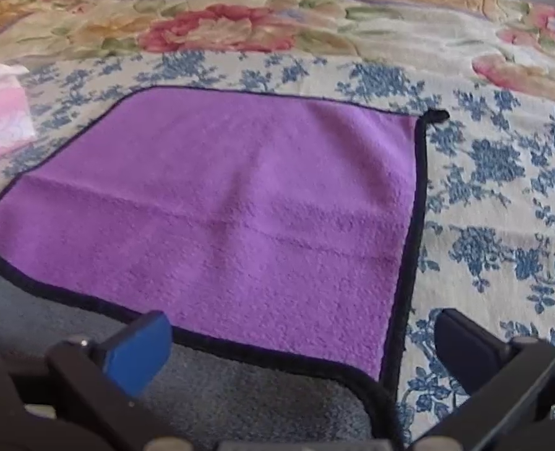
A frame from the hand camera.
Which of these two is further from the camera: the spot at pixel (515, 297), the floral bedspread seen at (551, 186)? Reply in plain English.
The floral bedspread seen at (551, 186) is farther.
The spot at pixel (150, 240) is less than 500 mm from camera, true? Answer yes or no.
Yes.
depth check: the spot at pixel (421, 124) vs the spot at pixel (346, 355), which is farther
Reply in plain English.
The farther one is the spot at pixel (421, 124).
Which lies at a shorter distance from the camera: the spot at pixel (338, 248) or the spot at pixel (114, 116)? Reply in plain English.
The nearer one is the spot at pixel (338, 248).
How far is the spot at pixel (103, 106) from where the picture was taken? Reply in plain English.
411 mm.
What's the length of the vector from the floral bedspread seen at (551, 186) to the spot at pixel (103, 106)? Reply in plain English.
It's about 400 mm.
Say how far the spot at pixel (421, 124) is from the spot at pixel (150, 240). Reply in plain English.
Best guess: 234 mm.
